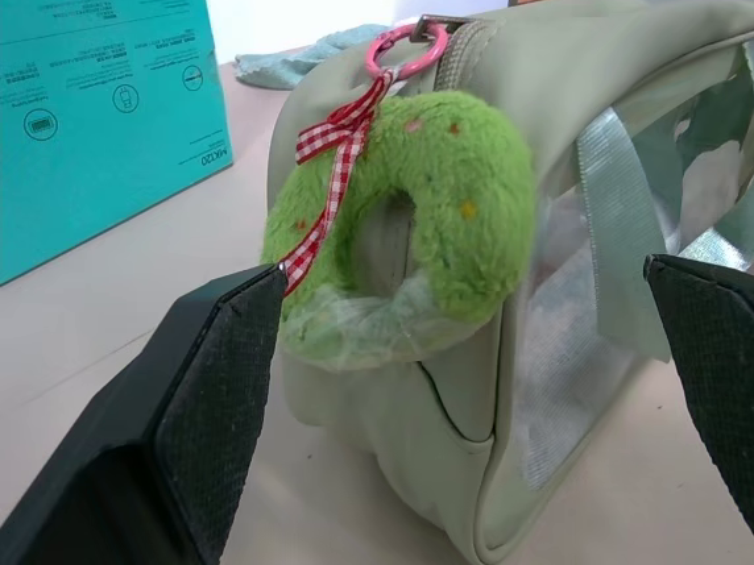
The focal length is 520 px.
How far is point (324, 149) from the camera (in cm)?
13.2
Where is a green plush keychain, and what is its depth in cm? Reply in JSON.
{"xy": [443, 149], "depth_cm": 11.2}
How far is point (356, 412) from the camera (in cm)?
16.1
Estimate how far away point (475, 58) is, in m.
0.142
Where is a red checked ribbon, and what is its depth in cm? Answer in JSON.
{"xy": [344, 131], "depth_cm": 12.9}
